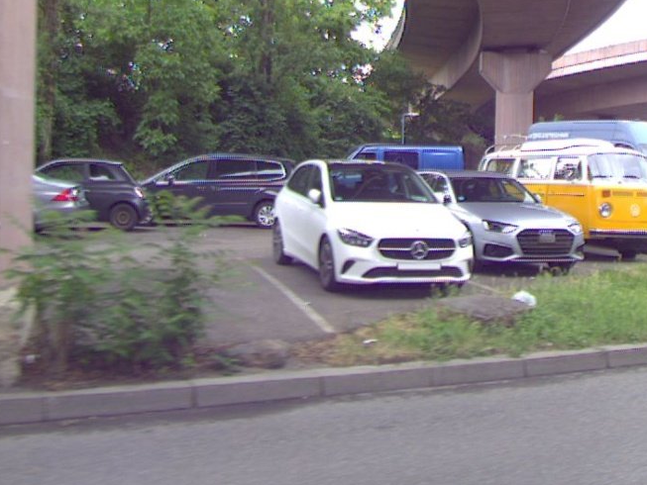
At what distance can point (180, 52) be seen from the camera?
3477cm

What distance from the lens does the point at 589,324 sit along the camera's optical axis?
33.2 feet

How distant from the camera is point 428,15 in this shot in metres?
56.6

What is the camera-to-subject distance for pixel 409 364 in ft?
27.7

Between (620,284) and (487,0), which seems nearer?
(620,284)

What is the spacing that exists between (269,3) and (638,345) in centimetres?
3929

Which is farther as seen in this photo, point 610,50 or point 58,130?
point 610,50

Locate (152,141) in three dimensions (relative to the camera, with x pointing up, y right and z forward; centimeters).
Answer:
(339, -587, 3442)

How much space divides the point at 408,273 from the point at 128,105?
28044mm

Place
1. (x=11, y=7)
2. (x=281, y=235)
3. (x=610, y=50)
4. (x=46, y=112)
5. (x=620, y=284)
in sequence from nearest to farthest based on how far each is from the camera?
(x=11, y=7) → (x=620, y=284) → (x=281, y=235) → (x=46, y=112) → (x=610, y=50)

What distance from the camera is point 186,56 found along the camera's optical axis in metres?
34.8

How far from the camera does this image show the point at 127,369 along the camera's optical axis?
7739 mm

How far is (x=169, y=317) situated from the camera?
313 inches

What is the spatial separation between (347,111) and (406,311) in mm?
38206

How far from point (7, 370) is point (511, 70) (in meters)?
46.2

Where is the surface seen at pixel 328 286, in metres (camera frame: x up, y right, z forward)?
(-0.50, 0.08, 11.65)

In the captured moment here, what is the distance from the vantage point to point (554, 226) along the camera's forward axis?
544 inches

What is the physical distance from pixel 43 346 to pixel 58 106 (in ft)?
86.2

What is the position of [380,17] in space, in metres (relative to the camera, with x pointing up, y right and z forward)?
(15.05, 4.06, 67.22)

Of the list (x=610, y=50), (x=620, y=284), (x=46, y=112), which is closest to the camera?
(x=620, y=284)

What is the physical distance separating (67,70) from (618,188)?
23758mm

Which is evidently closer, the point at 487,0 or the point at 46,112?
the point at 46,112

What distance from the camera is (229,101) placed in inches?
1540
